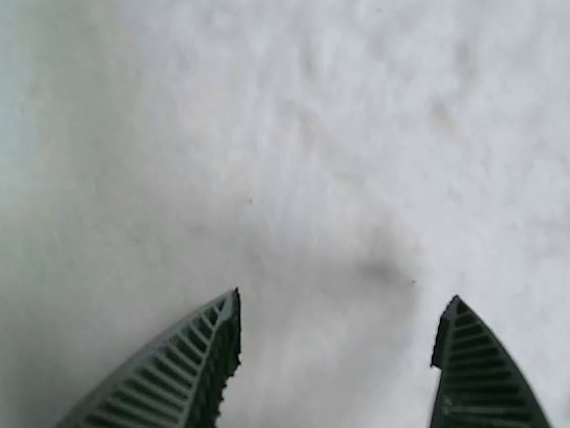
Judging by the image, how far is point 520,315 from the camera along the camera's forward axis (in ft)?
0.422

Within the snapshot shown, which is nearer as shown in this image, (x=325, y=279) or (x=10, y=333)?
(x=325, y=279)

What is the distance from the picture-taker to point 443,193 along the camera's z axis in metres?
0.132

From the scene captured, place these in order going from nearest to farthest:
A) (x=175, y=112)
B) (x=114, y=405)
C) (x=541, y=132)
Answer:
(x=114, y=405) → (x=541, y=132) → (x=175, y=112)

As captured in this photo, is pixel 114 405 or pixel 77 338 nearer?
pixel 114 405

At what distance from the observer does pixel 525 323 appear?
0.129 metres

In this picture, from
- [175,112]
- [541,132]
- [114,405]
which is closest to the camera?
[114,405]

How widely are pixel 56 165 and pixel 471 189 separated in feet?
0.427

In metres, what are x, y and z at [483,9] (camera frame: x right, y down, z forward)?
(0.053, -0.055, 0.129)

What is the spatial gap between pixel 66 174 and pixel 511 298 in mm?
141

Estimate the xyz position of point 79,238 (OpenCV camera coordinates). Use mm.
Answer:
(-69, 8, 155)

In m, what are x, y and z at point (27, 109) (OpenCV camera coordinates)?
(-0.087, -0.035, 0.157)

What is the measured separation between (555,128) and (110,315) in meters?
0.143

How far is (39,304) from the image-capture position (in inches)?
6.24

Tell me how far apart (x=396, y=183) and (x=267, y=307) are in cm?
5.3

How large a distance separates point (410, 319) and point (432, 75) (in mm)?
68

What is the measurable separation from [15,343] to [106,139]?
7.9 centimetres

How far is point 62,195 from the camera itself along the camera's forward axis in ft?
0.510

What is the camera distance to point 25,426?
0.161 meters

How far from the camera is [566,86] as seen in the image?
0.412 feet

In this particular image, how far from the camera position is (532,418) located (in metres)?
0.082

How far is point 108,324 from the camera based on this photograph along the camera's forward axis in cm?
15.3

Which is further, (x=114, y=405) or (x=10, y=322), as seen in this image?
(x=10, y=322)
